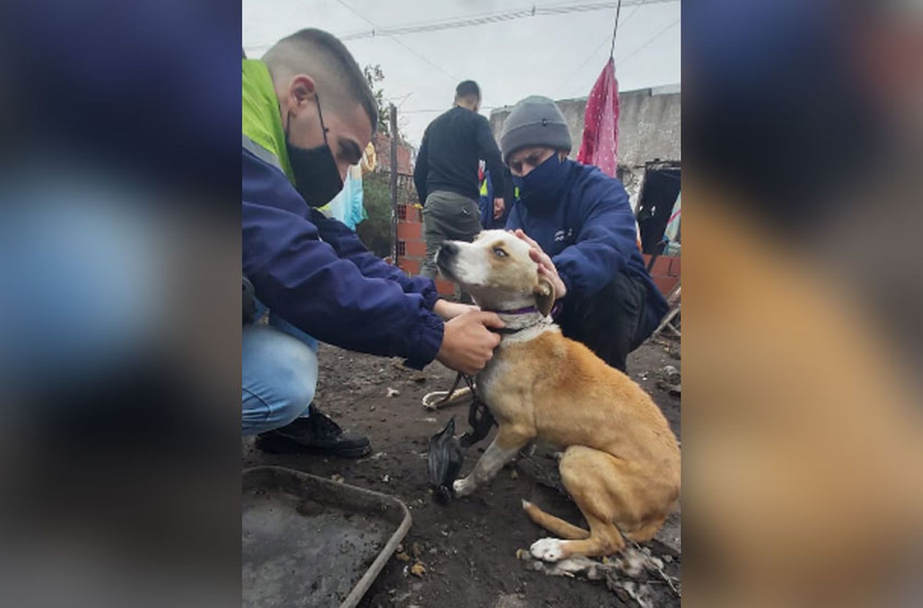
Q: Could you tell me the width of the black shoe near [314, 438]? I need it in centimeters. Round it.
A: 12 cm
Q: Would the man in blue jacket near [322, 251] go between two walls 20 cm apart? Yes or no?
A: no
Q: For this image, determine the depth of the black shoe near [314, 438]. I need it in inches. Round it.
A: 55 in
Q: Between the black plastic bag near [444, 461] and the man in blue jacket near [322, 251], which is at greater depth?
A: the black plastic bag
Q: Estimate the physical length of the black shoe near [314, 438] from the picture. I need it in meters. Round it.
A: 0.31 m
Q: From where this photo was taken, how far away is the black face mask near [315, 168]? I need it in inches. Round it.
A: 38 in
